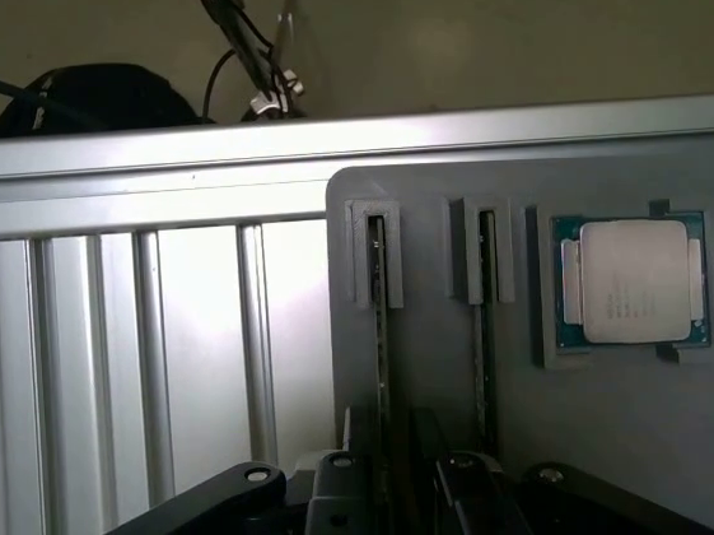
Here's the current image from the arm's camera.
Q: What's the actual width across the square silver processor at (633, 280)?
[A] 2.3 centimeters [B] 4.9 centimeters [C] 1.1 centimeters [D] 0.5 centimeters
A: [B] 4.9 centimeters
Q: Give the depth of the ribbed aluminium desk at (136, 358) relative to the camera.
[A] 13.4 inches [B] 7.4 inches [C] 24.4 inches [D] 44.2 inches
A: [B] 7.4 inches
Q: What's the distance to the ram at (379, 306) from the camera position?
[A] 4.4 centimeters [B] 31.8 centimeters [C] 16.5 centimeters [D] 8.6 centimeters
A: [C] 16.5 centimeters
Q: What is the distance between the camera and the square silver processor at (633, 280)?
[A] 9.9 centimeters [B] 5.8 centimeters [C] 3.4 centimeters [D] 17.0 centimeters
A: [D] 17.0 centimeters
